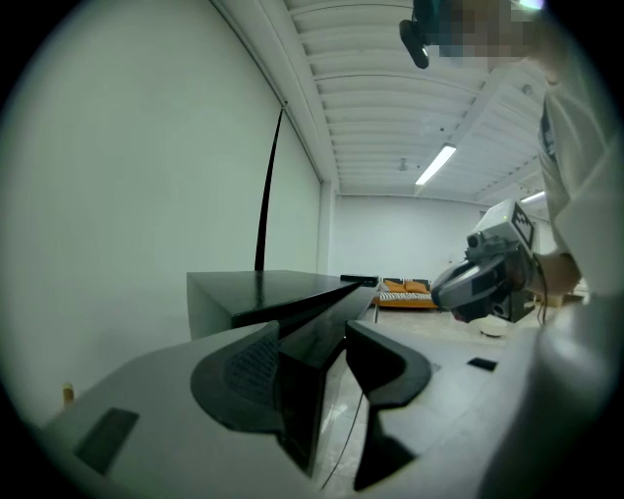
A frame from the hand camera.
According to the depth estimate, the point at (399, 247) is 11.2 ft from the camera.
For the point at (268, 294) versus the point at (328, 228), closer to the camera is the point at (268, 294).
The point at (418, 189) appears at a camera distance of 9.9 ft.
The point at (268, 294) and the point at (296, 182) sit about 5.5 ft from each other.
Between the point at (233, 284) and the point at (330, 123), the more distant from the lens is the point at (330, 123).
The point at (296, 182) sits 5.4 ft from the camera.
